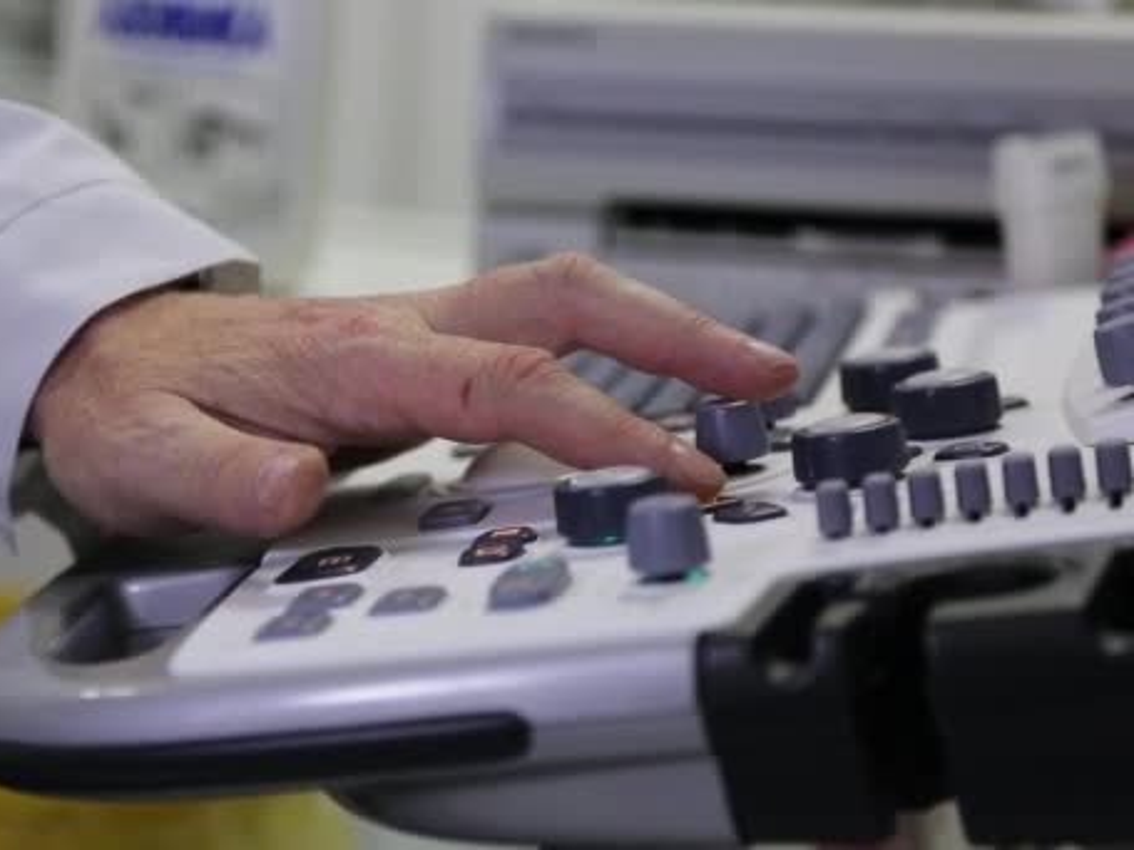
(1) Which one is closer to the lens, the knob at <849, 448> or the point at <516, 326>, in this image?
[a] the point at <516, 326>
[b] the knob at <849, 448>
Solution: b
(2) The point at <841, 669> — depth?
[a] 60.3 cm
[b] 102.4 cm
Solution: a
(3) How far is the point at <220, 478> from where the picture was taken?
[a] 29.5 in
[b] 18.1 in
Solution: a
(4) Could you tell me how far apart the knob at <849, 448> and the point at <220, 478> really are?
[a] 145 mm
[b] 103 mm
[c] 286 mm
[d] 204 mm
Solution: a
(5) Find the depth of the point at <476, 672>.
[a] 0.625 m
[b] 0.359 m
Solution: a
